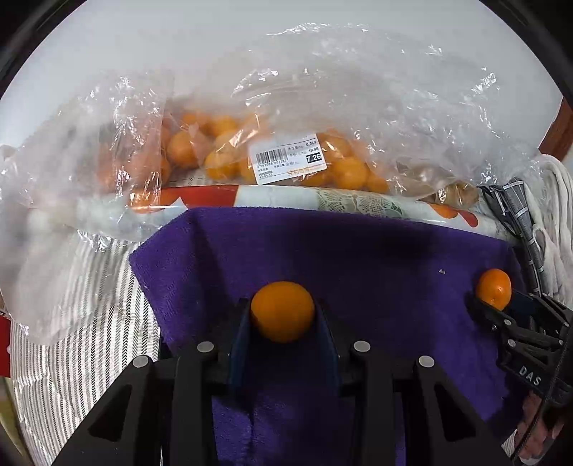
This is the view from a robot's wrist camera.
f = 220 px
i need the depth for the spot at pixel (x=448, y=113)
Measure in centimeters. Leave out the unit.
14.6
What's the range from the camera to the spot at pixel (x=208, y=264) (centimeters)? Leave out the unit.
11.7
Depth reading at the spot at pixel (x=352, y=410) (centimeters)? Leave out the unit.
10.3
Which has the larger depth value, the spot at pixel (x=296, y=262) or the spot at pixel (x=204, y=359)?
spot at pixel (x=296, y=262)
